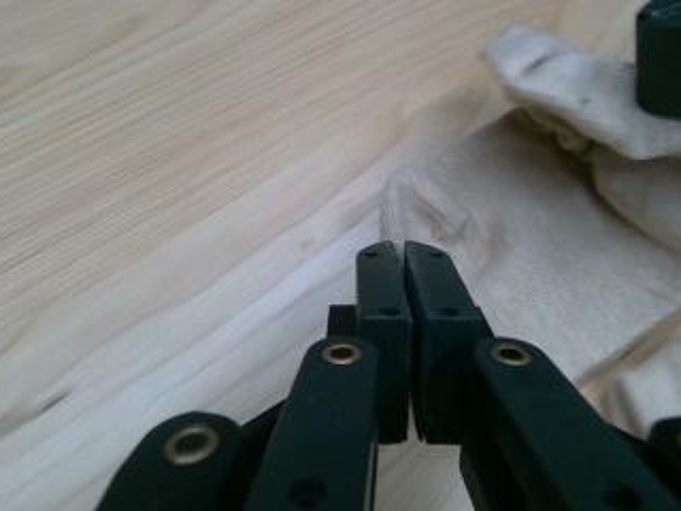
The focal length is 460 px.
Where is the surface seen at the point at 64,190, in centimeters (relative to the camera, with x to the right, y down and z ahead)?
(-8.2, -1.9, 13.9)

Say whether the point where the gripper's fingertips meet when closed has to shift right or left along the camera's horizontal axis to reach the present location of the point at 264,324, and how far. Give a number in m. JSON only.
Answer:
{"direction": "left", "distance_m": 0.033}

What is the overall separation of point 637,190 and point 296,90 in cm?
11.3

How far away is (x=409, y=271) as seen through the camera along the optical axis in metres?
0.094

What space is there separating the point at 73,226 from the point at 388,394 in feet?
0.350

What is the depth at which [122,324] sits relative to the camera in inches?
4.73

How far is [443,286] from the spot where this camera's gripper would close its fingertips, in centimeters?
2.8

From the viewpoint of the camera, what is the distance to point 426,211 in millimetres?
128

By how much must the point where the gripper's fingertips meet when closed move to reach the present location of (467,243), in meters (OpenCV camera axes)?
(0.020, -0.010, 0.010)

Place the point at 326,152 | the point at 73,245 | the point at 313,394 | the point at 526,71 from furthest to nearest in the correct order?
1. the point at 326,152
2. the point at 73,245
3. the point at 526,71
4. the point at 313,394

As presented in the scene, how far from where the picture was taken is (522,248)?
0.401 ft

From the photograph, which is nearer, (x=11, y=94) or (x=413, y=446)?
(x=413, y=446)

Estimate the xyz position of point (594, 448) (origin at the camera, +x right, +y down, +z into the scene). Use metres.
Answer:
(0.029, 0.022, 0.051)

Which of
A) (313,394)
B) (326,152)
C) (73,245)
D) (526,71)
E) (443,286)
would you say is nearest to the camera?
(313,394)

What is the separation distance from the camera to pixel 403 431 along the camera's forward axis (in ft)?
0.247

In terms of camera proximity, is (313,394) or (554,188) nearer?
(313,394)

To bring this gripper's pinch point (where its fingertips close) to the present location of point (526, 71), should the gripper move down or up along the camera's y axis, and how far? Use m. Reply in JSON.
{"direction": "up", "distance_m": 0.050}

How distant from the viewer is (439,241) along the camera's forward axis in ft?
0.401

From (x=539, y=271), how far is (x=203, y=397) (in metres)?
0.090

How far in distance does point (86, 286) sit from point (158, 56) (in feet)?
0.304

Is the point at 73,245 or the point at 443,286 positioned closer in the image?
the point at 443,286

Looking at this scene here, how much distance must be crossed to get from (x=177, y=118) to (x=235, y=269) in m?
0.062

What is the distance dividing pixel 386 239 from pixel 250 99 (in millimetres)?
76

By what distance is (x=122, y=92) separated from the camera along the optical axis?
16.0 cm

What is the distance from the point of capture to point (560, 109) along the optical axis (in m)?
0.102

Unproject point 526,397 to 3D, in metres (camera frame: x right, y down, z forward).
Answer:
(0.025, 0.019, 0.060)

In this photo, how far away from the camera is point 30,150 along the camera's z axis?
14.5 centimetres
